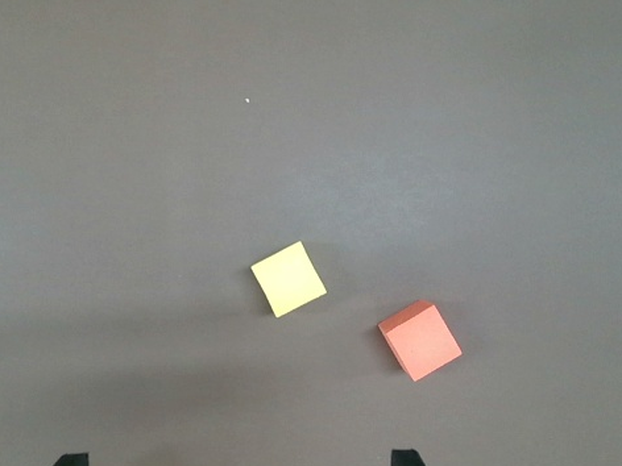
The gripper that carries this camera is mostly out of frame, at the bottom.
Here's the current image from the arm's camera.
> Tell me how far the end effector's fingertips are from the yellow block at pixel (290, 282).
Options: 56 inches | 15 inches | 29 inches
15 inches
